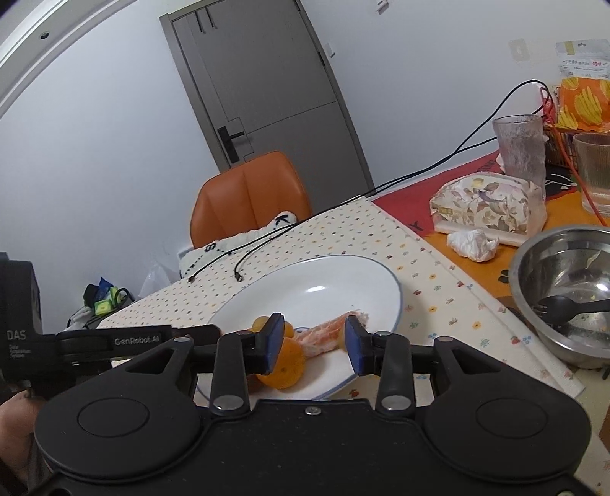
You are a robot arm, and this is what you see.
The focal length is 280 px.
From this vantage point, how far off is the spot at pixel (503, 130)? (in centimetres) About 28.9 cm
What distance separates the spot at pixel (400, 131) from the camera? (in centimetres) About 117.9 cm
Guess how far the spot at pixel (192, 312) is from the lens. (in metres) About 0.425 m
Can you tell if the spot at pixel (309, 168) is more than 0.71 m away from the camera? Yep
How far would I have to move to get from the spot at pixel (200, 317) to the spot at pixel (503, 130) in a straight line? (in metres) About 0.502 m
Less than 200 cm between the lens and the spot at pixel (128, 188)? Yep
